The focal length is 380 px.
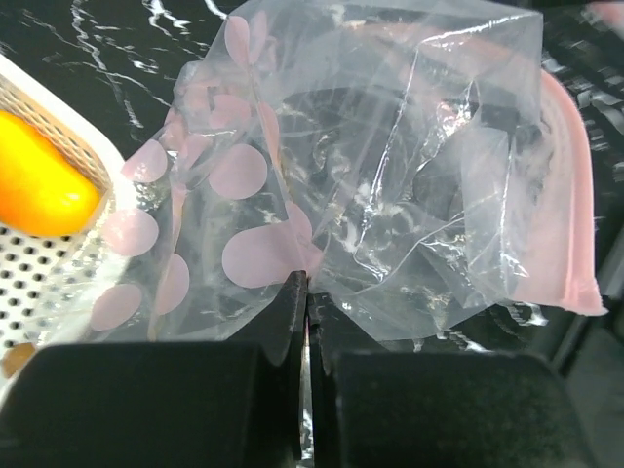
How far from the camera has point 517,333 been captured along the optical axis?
0.333 meters

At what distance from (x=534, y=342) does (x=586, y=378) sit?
0.359 m

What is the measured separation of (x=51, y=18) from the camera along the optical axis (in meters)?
0.322

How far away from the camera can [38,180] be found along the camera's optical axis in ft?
0.755

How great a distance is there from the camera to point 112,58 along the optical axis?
323 millimetres

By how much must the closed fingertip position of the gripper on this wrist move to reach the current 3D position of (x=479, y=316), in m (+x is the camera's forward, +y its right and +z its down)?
(0.181, 0.146, 0.049)

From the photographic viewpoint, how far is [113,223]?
8.53 inches

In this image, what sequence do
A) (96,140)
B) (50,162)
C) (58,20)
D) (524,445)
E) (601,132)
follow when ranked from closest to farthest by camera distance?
(524,445), (96,140), (50,162), (58,20), (601,132)

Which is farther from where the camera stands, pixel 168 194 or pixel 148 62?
pixel 148 62

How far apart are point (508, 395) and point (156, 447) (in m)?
0.030

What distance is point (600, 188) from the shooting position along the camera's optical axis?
39.5cm

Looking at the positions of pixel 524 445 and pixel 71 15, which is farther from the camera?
pixel 71 15

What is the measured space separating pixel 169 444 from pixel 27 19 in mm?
416

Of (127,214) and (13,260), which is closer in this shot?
(127,214)

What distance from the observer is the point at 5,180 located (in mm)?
226

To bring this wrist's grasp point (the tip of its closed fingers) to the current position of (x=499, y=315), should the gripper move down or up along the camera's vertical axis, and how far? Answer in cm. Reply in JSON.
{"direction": "down", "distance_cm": 4.9}

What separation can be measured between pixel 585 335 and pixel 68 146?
445 millimetres

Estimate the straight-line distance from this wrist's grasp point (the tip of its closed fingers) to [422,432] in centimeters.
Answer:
11.4

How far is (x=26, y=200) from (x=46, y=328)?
3.18 inches

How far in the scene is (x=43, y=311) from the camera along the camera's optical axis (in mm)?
247

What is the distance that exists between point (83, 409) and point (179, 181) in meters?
0.227

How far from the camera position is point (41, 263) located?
0.876 feet

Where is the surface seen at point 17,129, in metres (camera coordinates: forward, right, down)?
(0.235, -0.185, -0.068)

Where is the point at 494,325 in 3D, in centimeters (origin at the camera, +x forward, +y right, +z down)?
(33.1, 15.9, 7.7)

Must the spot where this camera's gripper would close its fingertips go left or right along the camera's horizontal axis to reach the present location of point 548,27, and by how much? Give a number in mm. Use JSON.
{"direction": "right", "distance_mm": 278}

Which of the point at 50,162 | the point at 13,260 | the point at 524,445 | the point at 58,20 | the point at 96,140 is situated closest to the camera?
the point at 524,445

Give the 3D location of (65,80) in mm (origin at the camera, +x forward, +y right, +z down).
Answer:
(310, -204, -130)
